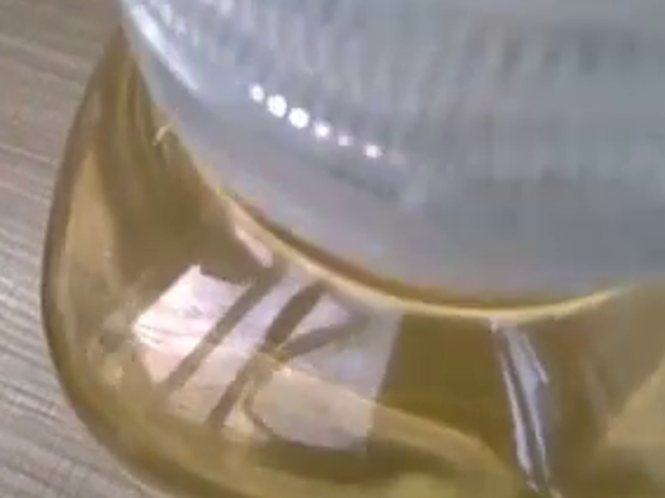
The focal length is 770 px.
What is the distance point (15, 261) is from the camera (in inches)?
8.78

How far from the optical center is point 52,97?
0.253m

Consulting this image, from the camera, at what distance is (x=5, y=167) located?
23.9cm

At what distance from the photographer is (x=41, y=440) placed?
0.196 metres

